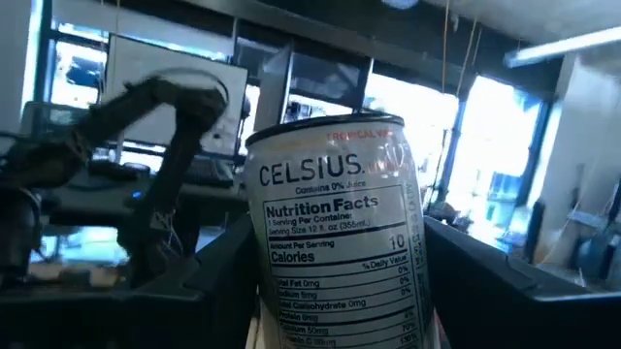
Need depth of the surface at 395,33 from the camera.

Roughly 321.7 cm.

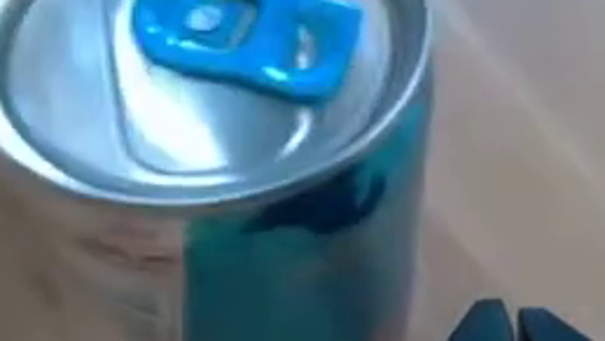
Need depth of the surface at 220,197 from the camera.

Roughly 11.4 cm.

